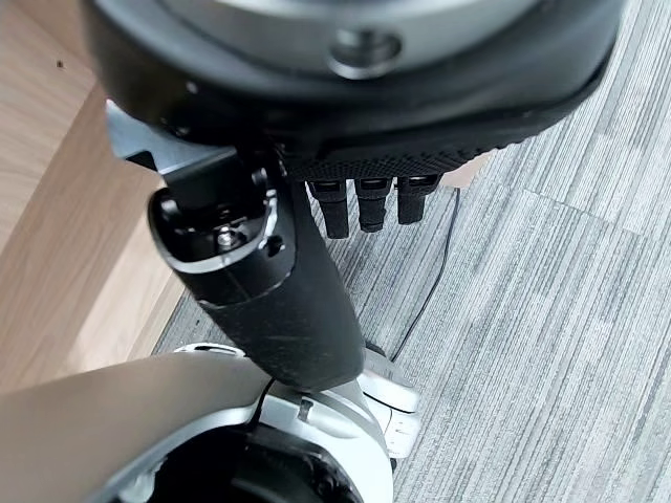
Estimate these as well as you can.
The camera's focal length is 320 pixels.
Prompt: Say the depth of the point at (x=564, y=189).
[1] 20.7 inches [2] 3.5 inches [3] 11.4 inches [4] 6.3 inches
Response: [1] 20.7 inches

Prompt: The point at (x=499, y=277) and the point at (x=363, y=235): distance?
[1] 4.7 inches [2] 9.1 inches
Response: [2] 9.1 inches

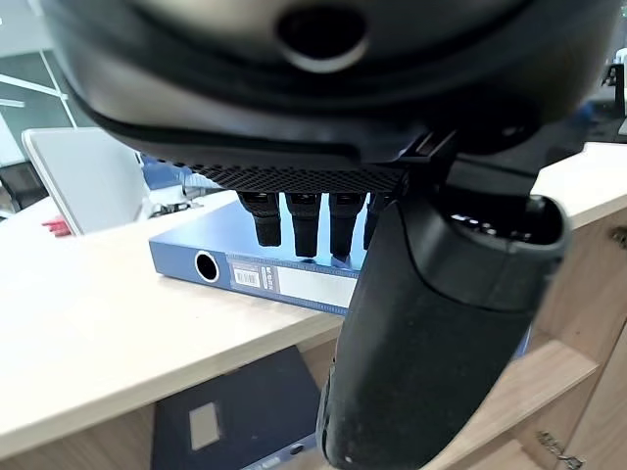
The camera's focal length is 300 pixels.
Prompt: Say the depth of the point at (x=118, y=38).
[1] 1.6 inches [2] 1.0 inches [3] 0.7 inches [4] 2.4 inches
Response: [1] 1.6 inches

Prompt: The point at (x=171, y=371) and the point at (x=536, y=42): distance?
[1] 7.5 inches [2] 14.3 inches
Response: [1] 7.5 inches

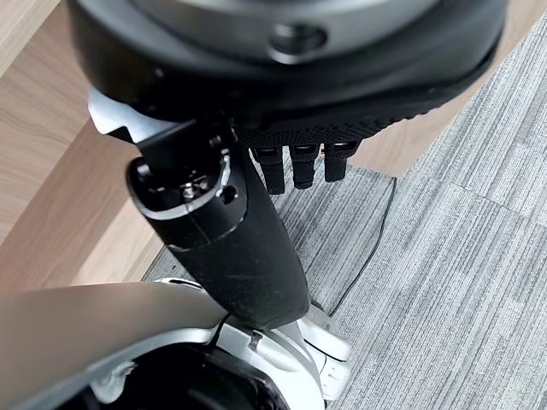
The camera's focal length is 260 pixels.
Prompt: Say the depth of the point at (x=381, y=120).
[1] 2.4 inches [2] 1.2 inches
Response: [1] 2.4 inches

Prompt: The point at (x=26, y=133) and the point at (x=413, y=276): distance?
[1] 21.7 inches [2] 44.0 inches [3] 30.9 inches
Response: [3] 30.9 inches

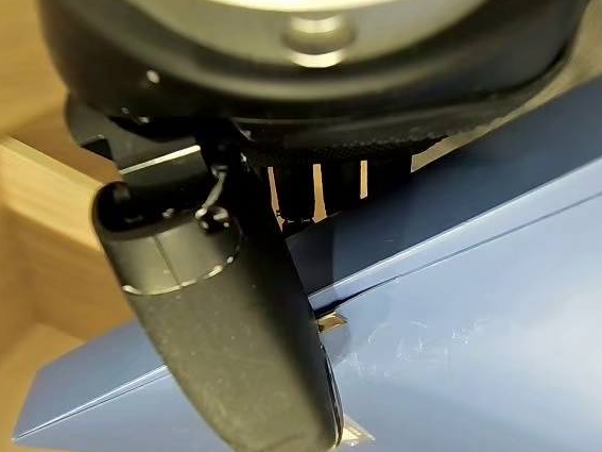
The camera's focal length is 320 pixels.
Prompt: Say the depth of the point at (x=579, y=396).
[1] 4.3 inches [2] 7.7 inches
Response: [1] 4.3 inches

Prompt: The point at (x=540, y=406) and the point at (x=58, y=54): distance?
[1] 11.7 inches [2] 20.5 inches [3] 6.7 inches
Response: [3] 6.7 inches

